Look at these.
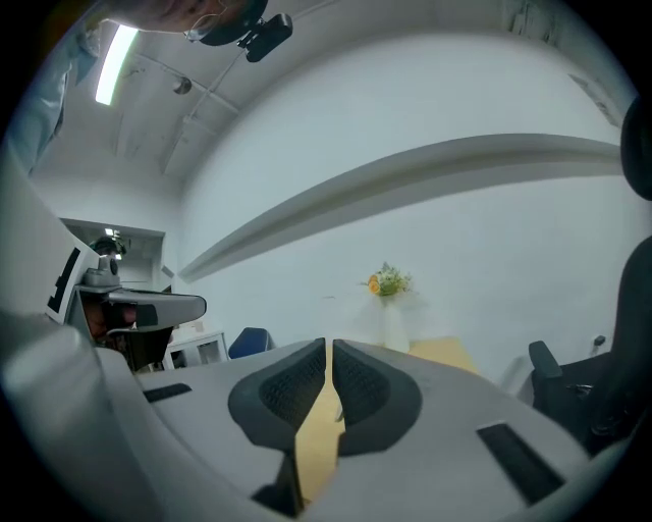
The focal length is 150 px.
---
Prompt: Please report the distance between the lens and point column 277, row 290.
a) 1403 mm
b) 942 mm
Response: b

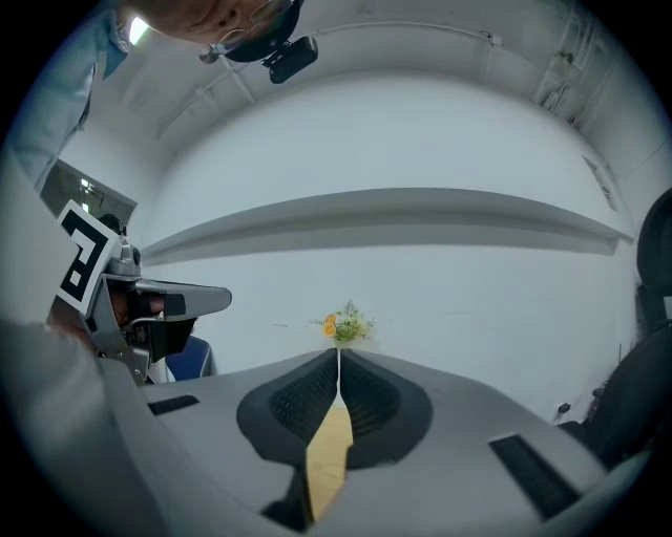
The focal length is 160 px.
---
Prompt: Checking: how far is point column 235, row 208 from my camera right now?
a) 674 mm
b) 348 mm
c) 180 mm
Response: a

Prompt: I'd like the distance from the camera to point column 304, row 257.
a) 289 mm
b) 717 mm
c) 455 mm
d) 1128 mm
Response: b

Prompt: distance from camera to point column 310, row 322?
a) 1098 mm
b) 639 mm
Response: b

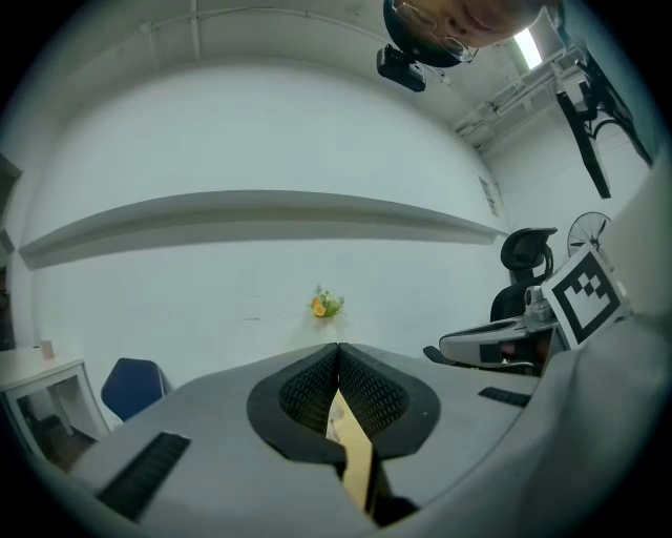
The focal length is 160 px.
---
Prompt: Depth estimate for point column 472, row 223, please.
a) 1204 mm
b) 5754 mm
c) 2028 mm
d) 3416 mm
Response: a

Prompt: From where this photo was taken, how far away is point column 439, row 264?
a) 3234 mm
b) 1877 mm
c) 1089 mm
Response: c

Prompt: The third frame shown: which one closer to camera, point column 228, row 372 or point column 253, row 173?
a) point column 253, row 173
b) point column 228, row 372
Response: b

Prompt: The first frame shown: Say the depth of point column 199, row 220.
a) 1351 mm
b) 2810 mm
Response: a

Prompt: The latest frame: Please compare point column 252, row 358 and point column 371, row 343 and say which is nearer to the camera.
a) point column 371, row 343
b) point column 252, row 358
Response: b

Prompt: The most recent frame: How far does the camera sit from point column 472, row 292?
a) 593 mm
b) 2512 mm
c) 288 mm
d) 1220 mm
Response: d

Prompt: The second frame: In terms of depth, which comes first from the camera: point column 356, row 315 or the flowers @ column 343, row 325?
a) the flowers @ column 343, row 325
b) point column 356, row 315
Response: a

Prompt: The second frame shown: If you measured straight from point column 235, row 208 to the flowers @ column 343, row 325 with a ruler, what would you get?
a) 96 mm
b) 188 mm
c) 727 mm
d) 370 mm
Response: c

